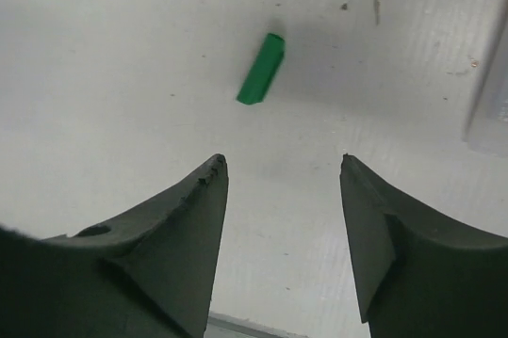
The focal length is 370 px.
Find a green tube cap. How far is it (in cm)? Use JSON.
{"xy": [270, 56], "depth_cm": 19.8}
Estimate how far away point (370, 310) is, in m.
0.097
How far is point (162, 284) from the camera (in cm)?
7.1
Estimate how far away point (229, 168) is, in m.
0.235
